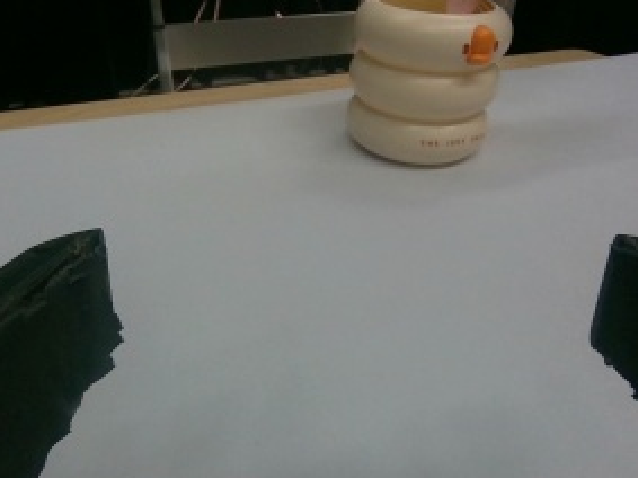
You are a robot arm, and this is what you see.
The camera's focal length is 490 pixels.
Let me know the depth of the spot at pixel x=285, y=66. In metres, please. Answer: About 1.922 m
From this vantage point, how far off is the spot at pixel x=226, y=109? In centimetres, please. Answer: About 41.6 cm
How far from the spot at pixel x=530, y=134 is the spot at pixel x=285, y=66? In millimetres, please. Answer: About 1666 mm
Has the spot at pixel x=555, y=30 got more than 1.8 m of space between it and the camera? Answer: No
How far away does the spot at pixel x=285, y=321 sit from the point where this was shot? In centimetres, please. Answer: About 21.9 cm
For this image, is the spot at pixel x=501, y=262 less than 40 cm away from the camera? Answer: Yes
